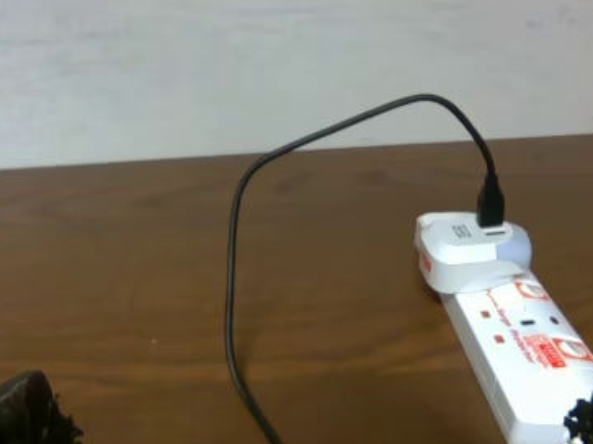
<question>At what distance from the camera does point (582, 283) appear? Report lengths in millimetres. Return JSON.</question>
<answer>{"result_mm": 391}</answer>
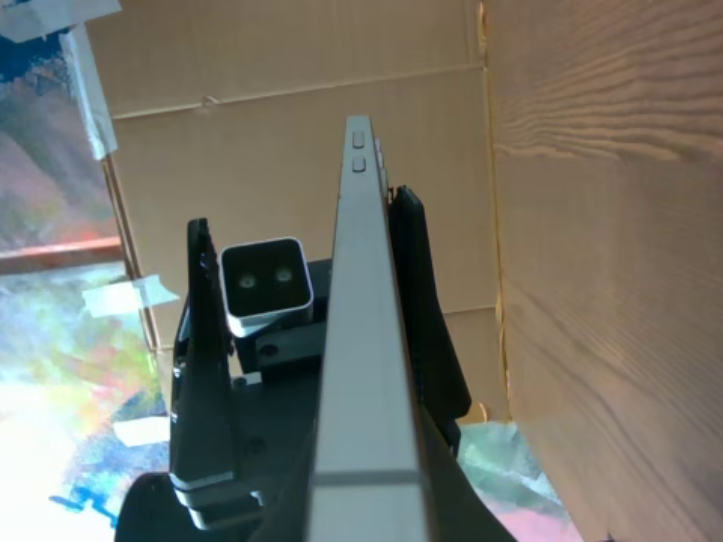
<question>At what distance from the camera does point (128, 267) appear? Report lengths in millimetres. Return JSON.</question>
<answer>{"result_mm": 812}</answer>
